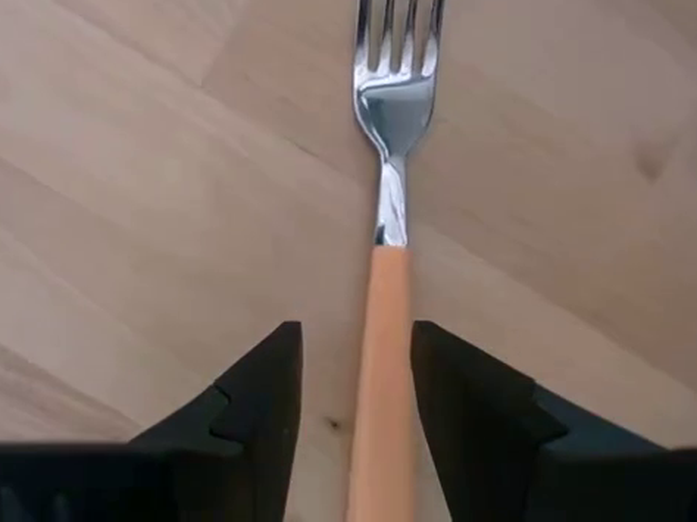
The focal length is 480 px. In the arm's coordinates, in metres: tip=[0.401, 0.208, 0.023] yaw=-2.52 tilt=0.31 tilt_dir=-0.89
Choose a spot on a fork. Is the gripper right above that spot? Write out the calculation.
Fork: at (385, 331)
Spot straight below the gripper: (354, 312)
Offset right in the picture ≈ 0.009 m
Offset up in the picture ≈ -0.004 m
Picture right, in the arm's axes = (cos(yaw), sin(yaw)) = (cos(-2.52), sin(-2.52)) = (-0.813, -0.582)
Picture up, in the arm's axes = (-sin(yaw), cos(yaw)) = (0.582, -0.813)
Move = offset right × picture right + offset up × picture up = 0.009 × (-0.813, -0.582) + (-0.004) × (0.582, -0.813) = (-0.010, -0.002) m
Target = tip + move = (0.401, 0.208) + (-0.010, -0.002) = (0.391, 0.206) m
Length of the move = √((-0.010)² + (-0.002)²) = 0.010 m
Lined up (within 0.02 m)? 0.010 < 0.02, so yes
